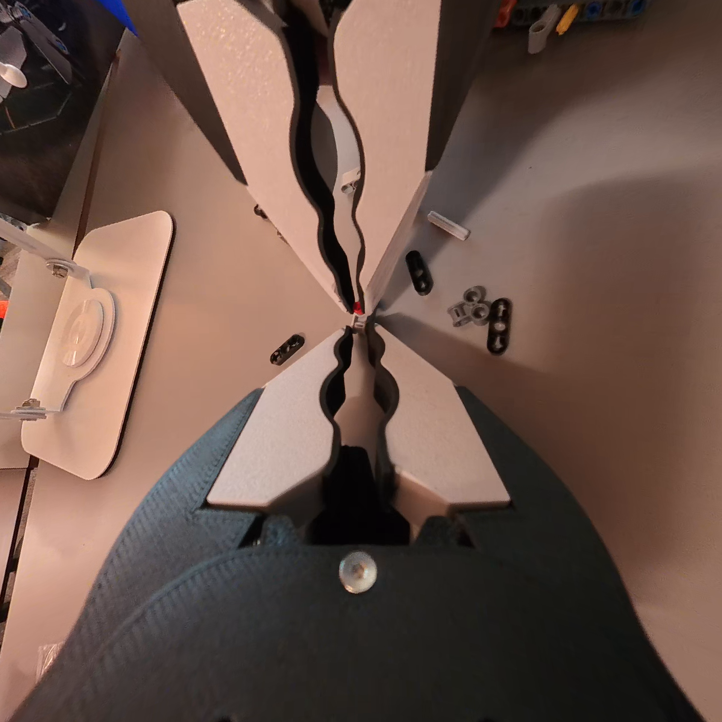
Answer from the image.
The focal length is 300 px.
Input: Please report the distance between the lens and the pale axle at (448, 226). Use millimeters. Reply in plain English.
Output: From where the picture was taken, the pale axle at (448, 226) is about 142 millimeters away.
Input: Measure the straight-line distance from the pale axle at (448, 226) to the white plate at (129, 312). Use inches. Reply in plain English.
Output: Measured in 3D, the distance from the pale axle at (448, 226) to the white plate at (129, 312) is 10.3 inches.
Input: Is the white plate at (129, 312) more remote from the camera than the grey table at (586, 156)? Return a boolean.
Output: True
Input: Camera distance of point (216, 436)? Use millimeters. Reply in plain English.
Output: In this image, the depth of point (216, 436) is roughly 78 millimeters.
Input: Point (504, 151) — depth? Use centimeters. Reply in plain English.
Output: The z-distance from the camera to point (504, 151) is 14.3 centimeters.
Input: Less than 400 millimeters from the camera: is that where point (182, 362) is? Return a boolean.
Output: True
